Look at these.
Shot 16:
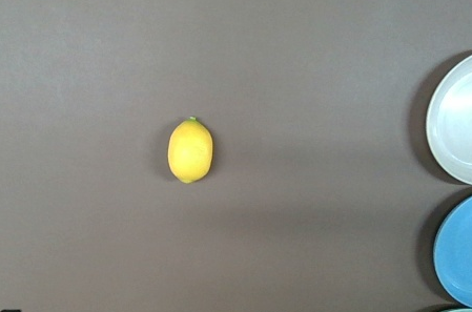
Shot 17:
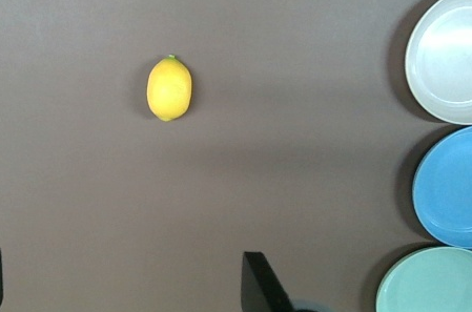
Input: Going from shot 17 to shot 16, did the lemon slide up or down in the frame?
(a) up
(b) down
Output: b
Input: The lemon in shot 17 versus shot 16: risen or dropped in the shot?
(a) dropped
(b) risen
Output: b
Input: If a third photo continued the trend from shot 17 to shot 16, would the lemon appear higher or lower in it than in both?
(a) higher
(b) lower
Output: b
